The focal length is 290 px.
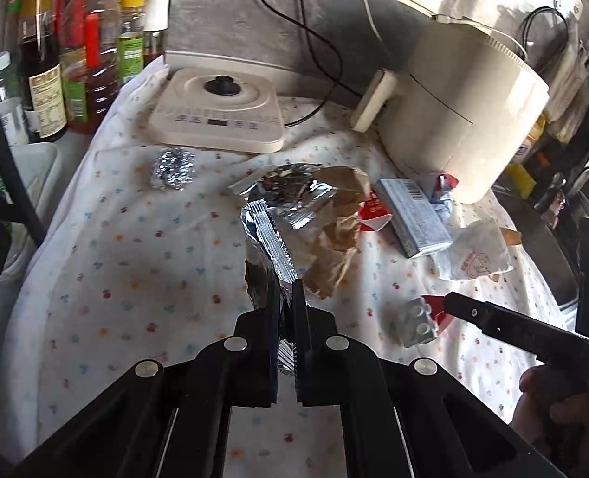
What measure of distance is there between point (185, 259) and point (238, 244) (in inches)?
1.98

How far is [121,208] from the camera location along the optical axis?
23.4 cm

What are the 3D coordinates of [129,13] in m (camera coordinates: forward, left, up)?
(0.240, 0.218, 0.296)

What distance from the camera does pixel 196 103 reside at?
0.336m

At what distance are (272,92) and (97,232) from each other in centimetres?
33.7

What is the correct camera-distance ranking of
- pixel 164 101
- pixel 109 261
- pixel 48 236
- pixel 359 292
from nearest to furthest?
1. pixel 48 236
2. pixel 109 261
3. pixel 359 292
4. pixel 164 101

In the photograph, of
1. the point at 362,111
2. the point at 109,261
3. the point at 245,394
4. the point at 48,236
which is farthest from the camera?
the point at 362,111

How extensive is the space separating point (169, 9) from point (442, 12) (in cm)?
49.7

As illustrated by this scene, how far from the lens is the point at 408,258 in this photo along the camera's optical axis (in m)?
0.305

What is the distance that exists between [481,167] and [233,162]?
355 millimetres

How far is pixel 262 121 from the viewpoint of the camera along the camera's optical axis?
0.347 meters

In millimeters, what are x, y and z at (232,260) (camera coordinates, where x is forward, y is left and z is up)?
(241, 53, -19)

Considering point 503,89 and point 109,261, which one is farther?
point 503,89

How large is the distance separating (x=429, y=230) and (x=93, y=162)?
0.378 meters

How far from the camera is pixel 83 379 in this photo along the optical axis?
5.47 inches

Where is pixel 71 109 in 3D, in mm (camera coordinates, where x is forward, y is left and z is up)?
(249, 281, 158)

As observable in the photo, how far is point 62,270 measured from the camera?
0.581ft

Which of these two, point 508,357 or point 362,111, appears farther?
point 362,111

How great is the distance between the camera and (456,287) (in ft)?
0.982

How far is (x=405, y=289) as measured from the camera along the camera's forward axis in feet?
0.909

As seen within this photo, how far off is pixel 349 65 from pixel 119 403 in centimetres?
57.0

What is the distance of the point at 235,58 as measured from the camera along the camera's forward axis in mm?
427
